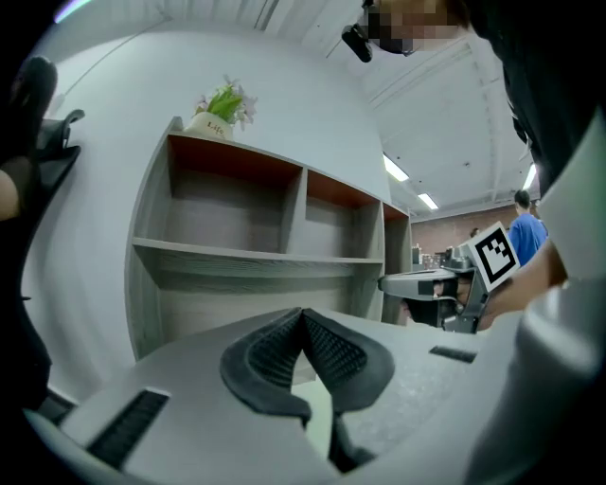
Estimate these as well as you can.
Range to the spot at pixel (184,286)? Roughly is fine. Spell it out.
Two hundred seventy-four millimetres
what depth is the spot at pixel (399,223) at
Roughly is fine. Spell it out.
Six hundred sixteen millimetres
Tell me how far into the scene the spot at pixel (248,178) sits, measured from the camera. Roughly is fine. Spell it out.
Three hundred sixty-one millimetres
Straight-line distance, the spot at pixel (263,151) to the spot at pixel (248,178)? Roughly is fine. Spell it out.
One hundred fifteen millimetres
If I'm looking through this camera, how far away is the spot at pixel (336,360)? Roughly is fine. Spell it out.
Sixty-three millimetres
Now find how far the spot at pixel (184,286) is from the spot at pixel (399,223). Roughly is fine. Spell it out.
Eight hundred forty-eight millimetres
